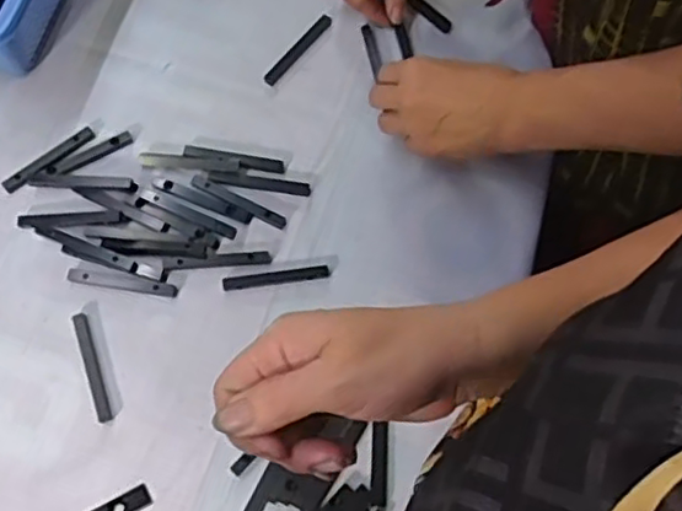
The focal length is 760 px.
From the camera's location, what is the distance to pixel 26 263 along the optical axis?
539 mm

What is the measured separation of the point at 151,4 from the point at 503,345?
44.0cm

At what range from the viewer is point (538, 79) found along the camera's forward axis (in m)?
0.470

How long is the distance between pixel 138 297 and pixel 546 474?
35.2cm

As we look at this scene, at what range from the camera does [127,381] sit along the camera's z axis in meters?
0.520

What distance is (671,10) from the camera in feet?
1.258

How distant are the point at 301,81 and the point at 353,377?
0.342m

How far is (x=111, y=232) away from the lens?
1.790ft

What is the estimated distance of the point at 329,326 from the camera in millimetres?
329

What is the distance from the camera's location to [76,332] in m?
0.526

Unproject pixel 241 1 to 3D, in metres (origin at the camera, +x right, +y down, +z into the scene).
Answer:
(-0.085, -0.216, 0.630)

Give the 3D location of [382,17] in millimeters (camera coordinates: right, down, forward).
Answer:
(33, -192, 601)

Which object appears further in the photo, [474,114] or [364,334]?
[474,114]

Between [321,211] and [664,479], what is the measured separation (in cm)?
36.7

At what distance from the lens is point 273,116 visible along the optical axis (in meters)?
0.585

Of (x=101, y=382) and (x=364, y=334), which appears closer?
(x=364, y=334)

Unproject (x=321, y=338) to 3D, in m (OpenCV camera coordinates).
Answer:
(-0.009, 0.035, 0.326)

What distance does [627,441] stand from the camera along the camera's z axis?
24.2 centimetres

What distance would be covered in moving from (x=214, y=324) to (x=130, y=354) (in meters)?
0.060

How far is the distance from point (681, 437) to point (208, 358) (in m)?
0.354
